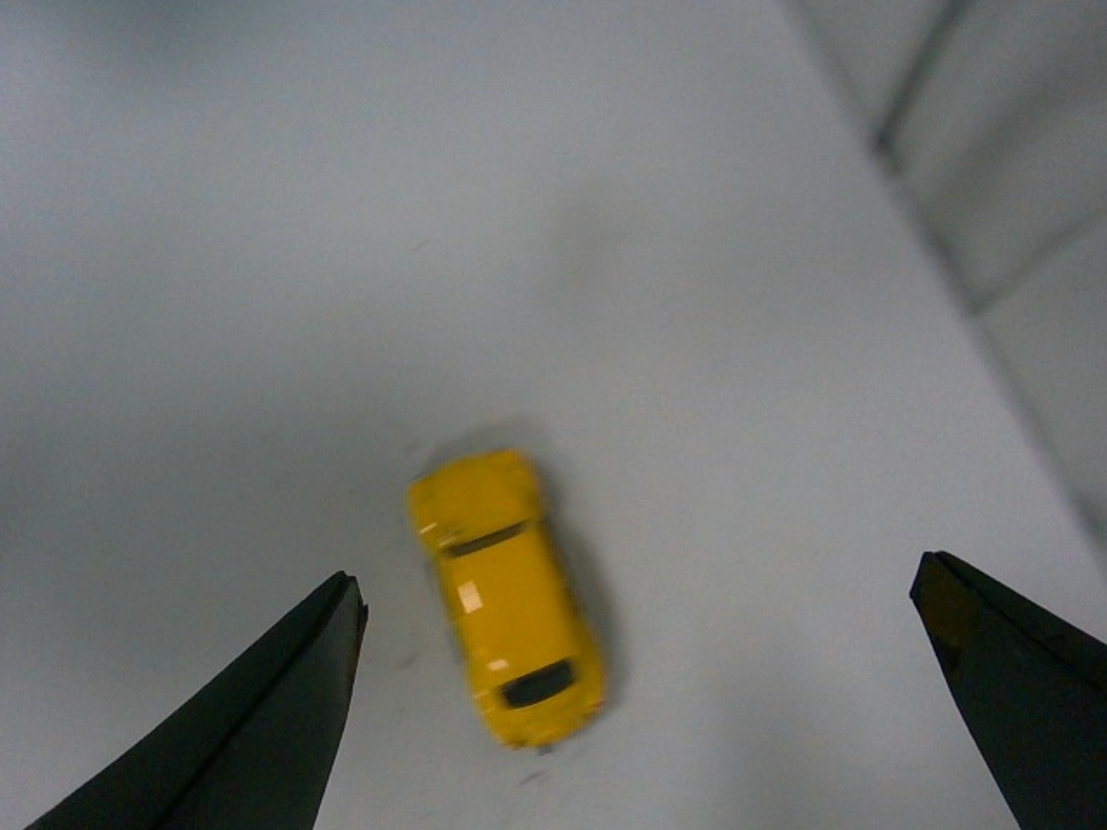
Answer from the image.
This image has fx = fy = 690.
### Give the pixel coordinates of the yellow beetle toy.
<505, 597>

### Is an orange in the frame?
No

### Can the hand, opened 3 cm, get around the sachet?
This image doesn't seem to have a sachet in it.

